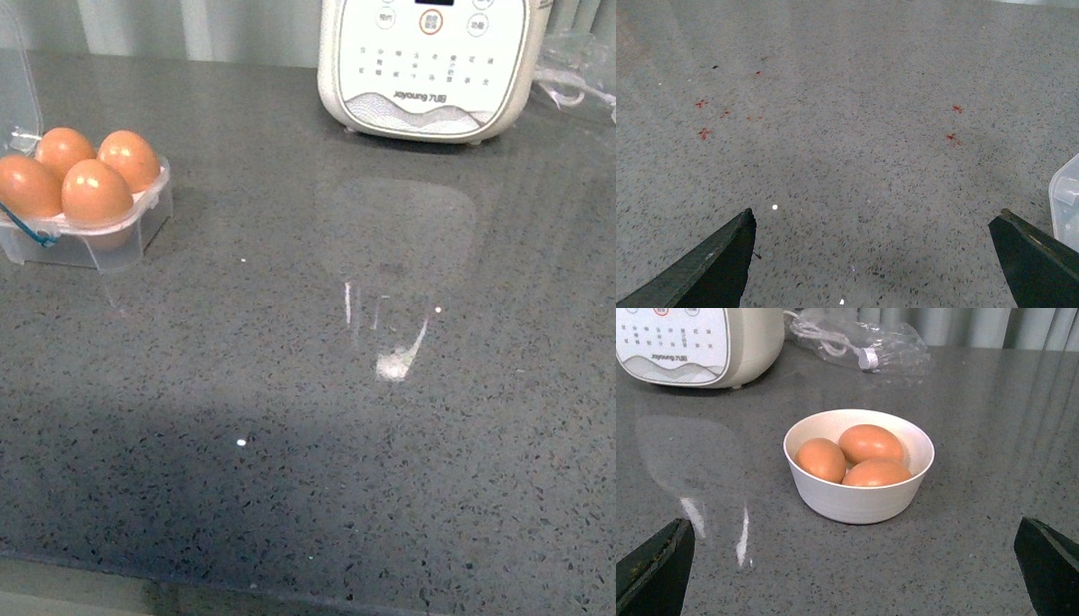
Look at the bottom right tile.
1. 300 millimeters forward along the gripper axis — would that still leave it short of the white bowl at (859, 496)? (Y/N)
N.
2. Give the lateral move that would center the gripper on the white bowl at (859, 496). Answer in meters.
Right 0.022 meters.
